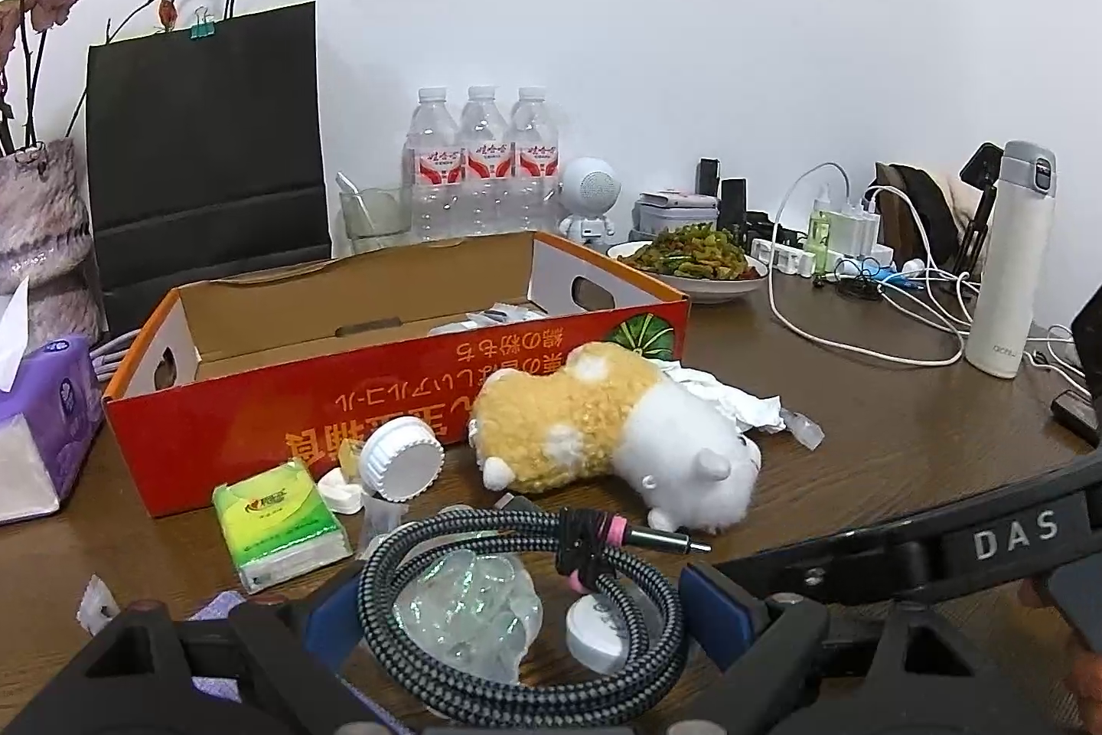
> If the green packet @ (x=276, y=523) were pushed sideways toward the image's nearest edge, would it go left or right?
left
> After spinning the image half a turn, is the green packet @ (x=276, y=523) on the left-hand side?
no
